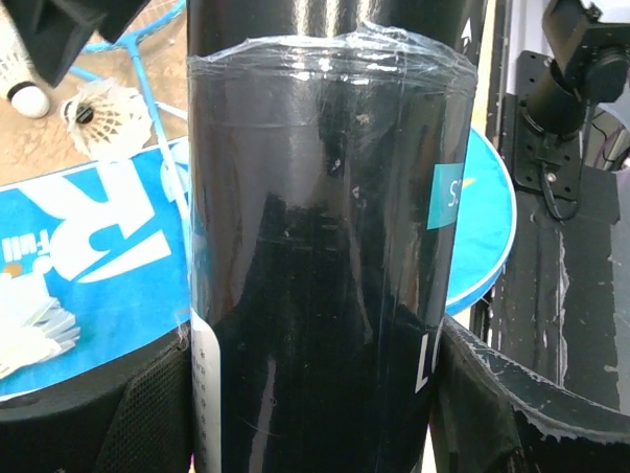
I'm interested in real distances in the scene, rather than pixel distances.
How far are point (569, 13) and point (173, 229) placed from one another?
0.366 meters

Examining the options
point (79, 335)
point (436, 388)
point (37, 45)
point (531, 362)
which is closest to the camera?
point (436, 388)

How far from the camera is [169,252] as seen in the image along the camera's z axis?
36.2cm

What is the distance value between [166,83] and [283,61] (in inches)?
16.53

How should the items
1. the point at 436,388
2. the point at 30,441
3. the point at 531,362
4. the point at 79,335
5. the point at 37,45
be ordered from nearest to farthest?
1. the point at 30,441
2. the point at 436,388
3. the point at 37,45
4. the point at 79,335
5. the point at 531,362

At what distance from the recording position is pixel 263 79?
81 millimetres

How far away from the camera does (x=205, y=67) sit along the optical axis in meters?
0.087

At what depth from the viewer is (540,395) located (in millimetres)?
82

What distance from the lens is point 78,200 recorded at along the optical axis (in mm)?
370

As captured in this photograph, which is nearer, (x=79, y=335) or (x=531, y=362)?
(x=79, y=335)

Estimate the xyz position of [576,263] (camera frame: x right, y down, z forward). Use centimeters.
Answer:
(23.8, 2.4, 38.9)

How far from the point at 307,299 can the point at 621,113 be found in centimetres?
55.1

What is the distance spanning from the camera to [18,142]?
0.410m

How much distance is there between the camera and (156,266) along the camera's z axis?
14.03 inches

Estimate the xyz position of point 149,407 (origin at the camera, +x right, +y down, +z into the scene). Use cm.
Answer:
(-3.5, 3.7, 9.8)

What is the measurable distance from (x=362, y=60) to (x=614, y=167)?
481mm

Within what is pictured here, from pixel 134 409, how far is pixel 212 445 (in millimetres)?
25

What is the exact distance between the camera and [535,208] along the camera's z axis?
1.364ft

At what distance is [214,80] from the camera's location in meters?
0.086

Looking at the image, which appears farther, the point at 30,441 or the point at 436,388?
the point at 436,388

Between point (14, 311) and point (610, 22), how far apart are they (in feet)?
1.525

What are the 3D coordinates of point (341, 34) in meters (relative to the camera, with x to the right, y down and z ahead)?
(0.005, -0.034, 0.077)

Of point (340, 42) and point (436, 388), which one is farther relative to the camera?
point (436, 388)
